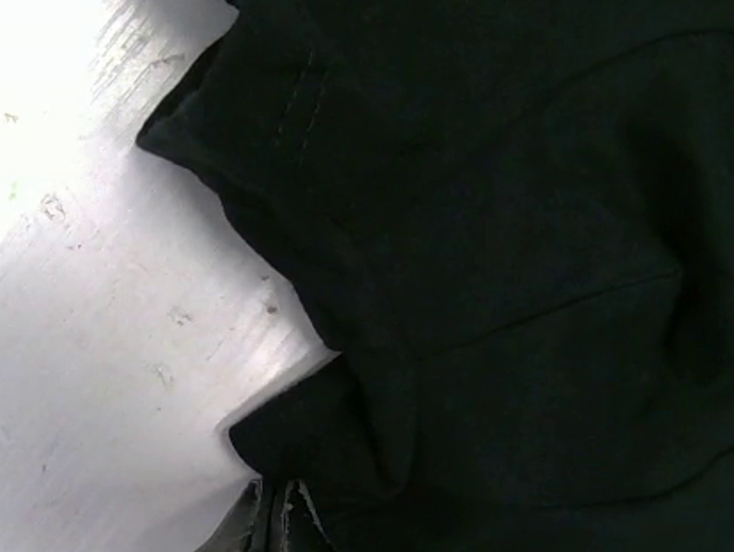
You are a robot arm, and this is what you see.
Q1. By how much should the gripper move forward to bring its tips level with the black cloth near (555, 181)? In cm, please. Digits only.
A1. 4.7

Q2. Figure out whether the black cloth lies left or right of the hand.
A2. right

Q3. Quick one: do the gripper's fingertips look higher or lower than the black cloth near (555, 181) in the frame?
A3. lower

